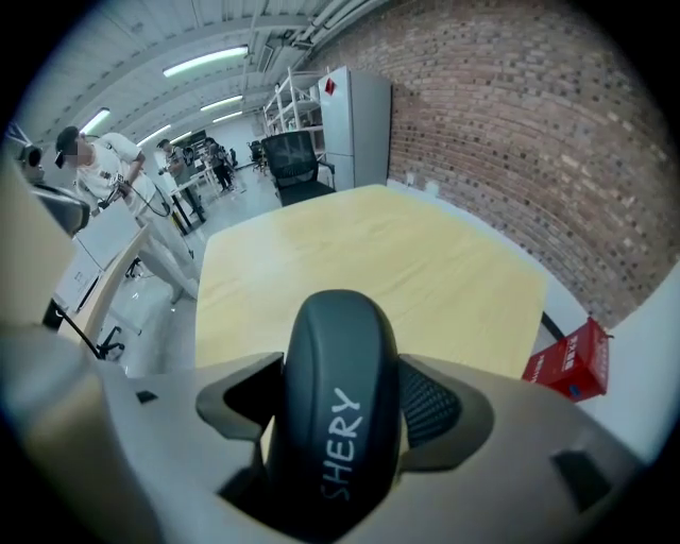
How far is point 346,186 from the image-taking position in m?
1.622

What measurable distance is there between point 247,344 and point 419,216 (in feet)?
1.386

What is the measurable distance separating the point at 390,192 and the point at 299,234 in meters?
0.340

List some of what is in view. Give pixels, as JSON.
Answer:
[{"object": "glasses case", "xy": [333, 341]}]

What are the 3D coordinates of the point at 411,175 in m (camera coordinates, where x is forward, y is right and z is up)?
(1.465, 0.720, 1.049)

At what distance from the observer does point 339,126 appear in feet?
3.947

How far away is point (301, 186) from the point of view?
1.411 meters

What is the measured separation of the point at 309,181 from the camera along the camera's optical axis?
150.2 centimetres

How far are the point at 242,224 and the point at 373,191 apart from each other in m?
0.407

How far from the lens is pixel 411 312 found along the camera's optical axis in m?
0.189

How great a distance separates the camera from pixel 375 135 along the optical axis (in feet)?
4.240

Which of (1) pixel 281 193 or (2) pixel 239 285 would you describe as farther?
(1) pixel 281 193

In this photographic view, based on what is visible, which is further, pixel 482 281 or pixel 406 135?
pixel 406 135

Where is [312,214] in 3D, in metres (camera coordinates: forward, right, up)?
(0.386, -0.077, 0.154)

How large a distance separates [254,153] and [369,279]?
6.205 meters

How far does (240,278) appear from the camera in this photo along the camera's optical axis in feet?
0.806

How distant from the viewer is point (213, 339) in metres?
0.171

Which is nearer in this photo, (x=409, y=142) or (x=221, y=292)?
(x=221, y=292)
